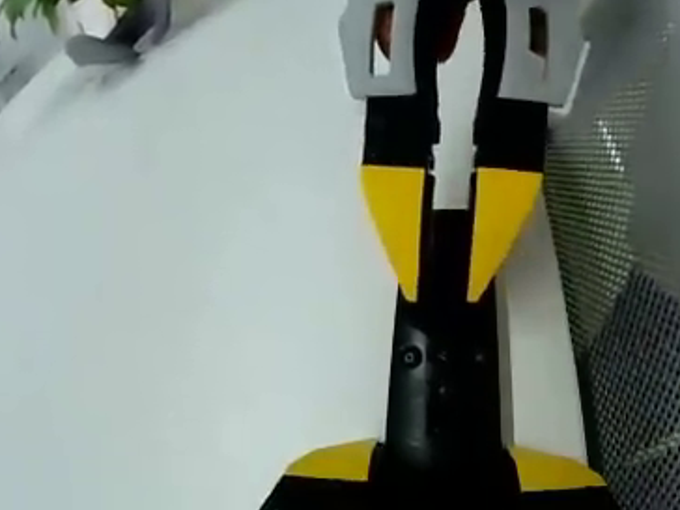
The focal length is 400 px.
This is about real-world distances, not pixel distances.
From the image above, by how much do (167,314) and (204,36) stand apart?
39.7 centimetres

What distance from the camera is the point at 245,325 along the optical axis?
6.69 inches

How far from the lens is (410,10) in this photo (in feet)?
0.356

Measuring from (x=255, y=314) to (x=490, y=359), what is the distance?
101 mm

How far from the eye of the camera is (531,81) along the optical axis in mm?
103

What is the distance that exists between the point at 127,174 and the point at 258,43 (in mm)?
194

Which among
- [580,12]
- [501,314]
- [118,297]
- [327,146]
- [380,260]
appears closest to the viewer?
[580,12]

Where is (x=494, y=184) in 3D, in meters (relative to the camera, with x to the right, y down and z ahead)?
(0.047, -0.022, 0.113)

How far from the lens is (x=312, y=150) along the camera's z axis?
23.1 centimetres

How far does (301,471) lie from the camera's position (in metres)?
0.091

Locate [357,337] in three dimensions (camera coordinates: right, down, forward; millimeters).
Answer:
(6, 32, 155)

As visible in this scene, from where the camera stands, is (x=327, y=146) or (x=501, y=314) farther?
(x=327, y=146)

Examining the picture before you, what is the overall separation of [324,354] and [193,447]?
7.0 centimetres

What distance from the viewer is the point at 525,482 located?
0.075 metres

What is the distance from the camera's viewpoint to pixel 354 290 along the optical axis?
0.552 feet

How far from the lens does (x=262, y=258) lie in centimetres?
19.0

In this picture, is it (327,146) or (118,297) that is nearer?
(118,297)

